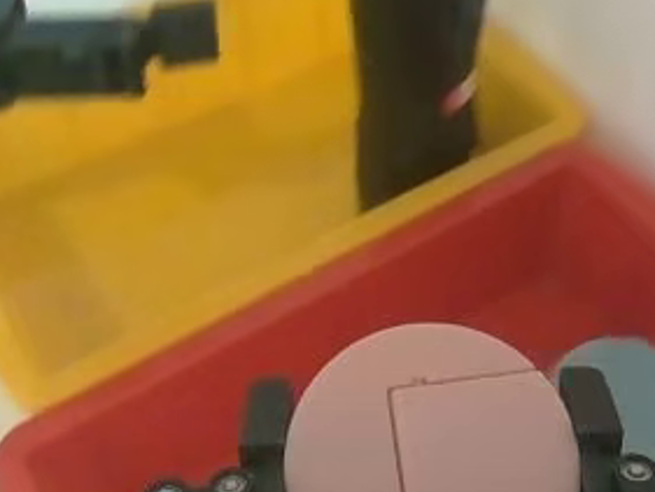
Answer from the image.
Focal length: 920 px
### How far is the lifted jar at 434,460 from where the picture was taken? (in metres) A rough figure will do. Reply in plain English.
Looks like 0.15 m.

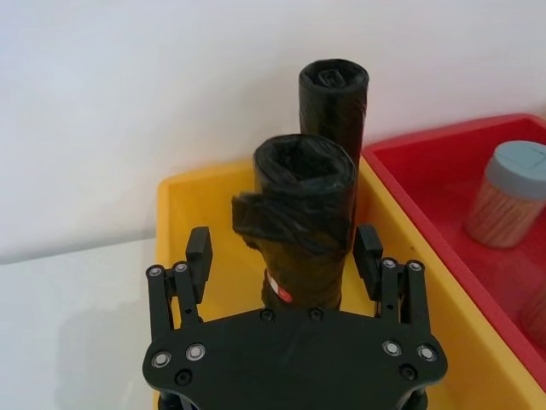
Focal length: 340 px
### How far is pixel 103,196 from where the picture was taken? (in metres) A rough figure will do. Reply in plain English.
Looks like 0.35 m.

